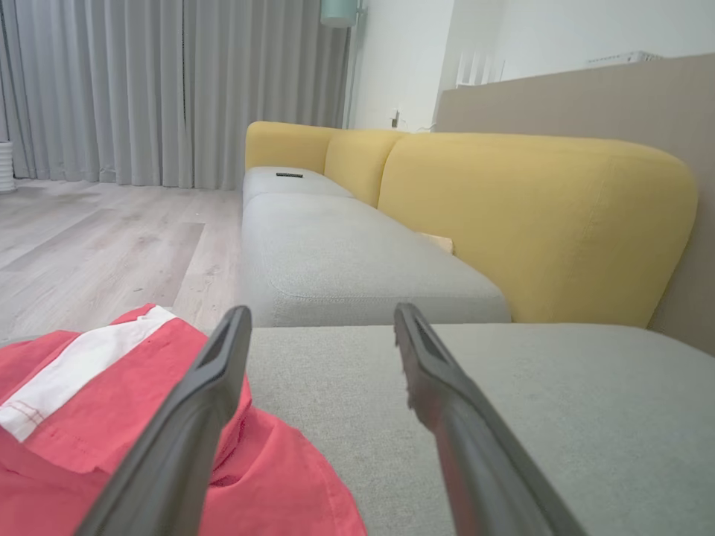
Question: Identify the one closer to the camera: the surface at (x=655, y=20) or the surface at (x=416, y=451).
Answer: the surface at (x=416, y=451)

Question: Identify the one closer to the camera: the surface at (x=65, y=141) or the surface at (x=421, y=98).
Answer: the surface at (x=421, y=98)

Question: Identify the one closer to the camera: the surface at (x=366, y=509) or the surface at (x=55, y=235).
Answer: the surface at (x=366, y=509)

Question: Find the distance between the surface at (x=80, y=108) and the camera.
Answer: 298 cm

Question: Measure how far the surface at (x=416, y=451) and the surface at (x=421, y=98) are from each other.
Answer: 212 cm

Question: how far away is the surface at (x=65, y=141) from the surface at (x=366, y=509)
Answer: 406 cm

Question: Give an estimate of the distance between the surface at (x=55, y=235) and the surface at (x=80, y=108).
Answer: 194 cm

